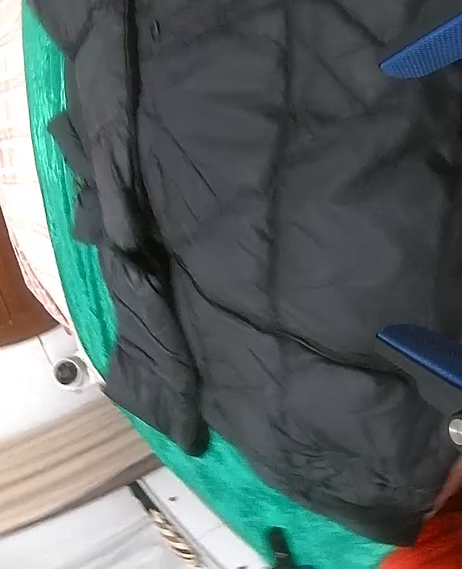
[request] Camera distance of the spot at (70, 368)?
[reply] Roughly 236.6cm.
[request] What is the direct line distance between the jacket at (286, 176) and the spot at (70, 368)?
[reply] approx 254.7cm
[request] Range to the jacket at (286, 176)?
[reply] Roughly 16.7cm.
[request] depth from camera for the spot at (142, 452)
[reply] 235.0cm or so.
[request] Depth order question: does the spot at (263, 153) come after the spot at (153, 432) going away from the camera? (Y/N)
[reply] N
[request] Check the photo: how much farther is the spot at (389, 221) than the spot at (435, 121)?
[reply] 2.5cm behind.
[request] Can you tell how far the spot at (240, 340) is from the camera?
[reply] The depth is 25.1cm.
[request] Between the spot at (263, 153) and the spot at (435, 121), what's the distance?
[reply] Around 8.2cm, point to point.
